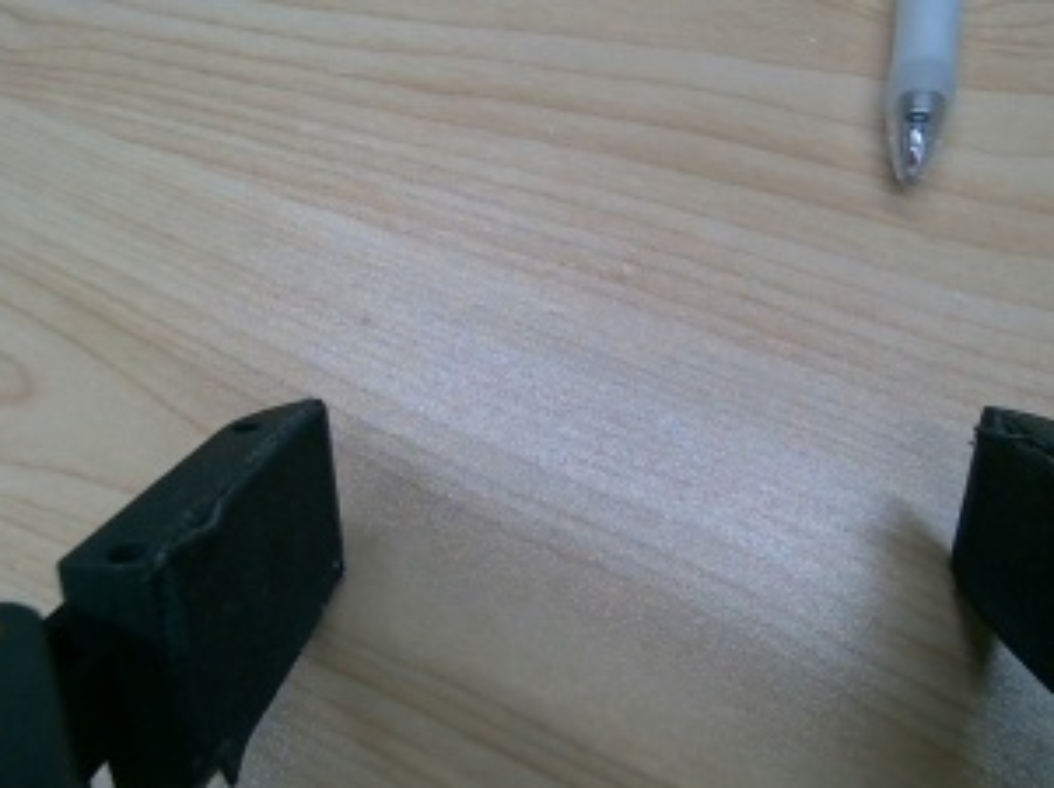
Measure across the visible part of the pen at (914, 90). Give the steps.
Actual size ≈ 1.0 cm
Edge pixels: (887, 88), (949, 94)
Apparent size = √((949 − 887)² + (94 − 88)²) = 62 px
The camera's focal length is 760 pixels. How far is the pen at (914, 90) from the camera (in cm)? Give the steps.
Depth = focal length × actual size / apparent size = 760 × 1.0 / 62 = 12.3 cm
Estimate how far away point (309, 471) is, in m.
0.082
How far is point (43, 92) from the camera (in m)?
0.140
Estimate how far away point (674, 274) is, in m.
0.123
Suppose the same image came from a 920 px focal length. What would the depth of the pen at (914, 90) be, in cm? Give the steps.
Depth = focal length × actual size / apparent size = 920 × 1.0 / 62 = 14.8 cm
